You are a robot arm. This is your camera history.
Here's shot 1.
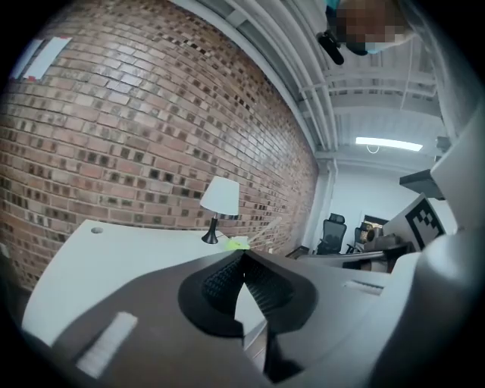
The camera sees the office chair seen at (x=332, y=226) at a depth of 182 cm.
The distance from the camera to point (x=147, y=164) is 46 cm.
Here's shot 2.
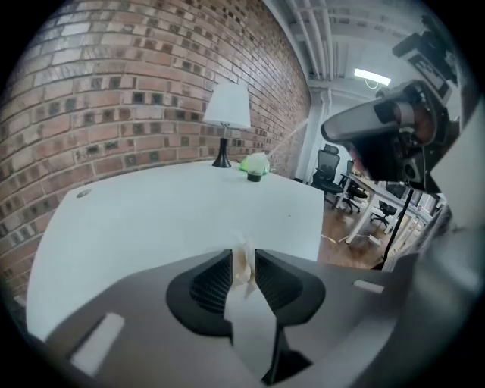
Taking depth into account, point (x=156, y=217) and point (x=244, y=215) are 17 cm apart.
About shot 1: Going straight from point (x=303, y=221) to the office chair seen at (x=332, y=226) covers 71 cm.
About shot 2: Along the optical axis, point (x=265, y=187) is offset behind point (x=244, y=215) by 15 cm.
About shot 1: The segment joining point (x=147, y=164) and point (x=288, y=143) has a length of 149 cm.
